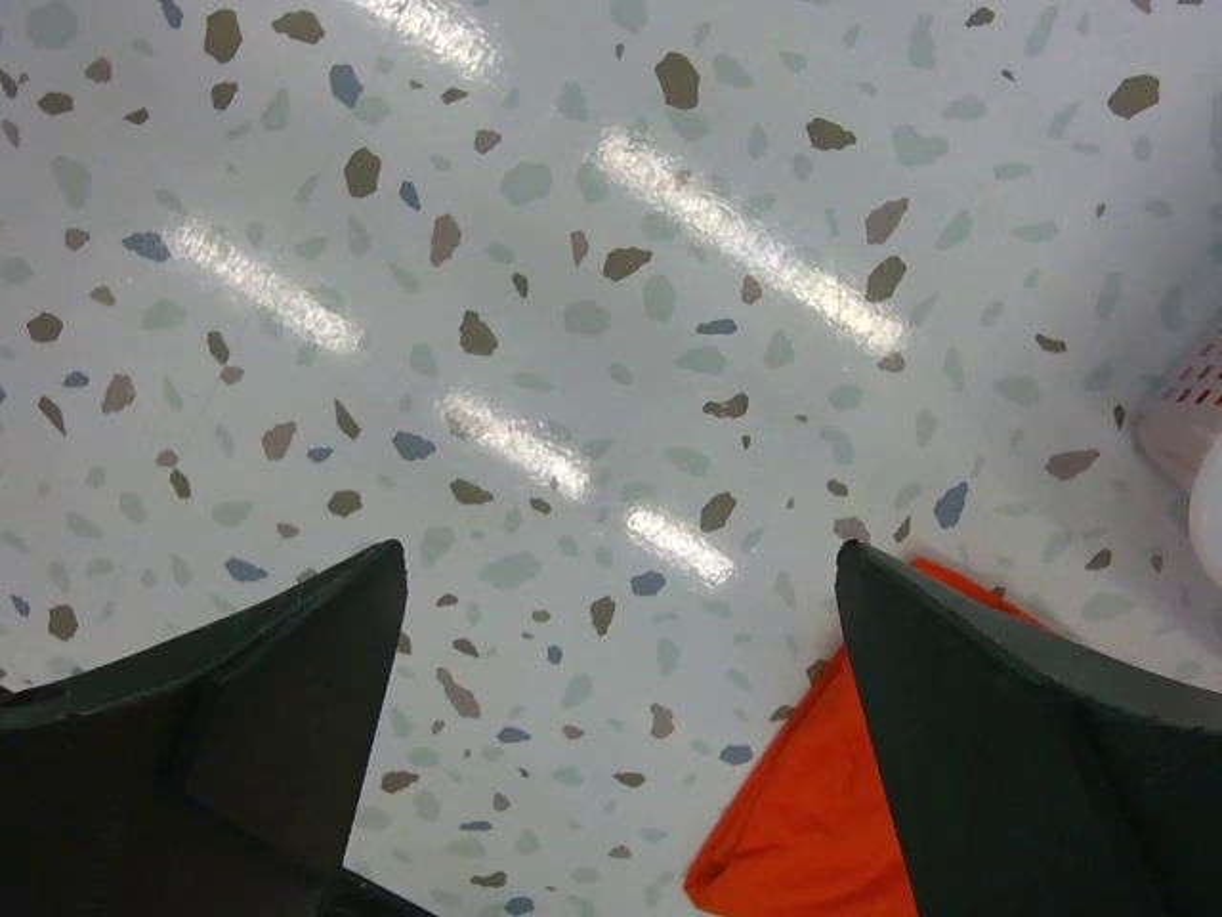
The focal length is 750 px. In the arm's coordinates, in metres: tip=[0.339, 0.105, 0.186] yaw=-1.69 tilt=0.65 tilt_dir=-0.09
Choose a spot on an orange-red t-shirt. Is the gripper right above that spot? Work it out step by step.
Orange-red t-shirt: at (802, 822)
Going straight down, the gripper lands at: (630, 419)
Offset right in the picture ≈ 0.084 m
Offset up in the picture ≈ -0.193 m
Picture right, in the arm's axes = (cos(yaw), sin(yaw)) = (cos(-1.69), sin(-1.69)) = (-0.119, -0.993)
Picture up, in the arm's axes = (-sin(yaw), cos(yaw)) = (0.993, -0.119)
Move = offset right × picture right + offset up × picture up = 0.084 × (-0.119, -0.993) + (-0.193) × (0.993, -0.119) = (-0.202, -0.060) m
Target = tip + move = (0.339, 0.105) + (-0.202, -0.060) = (0.137, 0.045) m
Length of the move = √((-0.202)² + (-0.060)²) = 0.211 m
Lined up (within 0.02 m)? 0.211 ≥ 0.02, so no
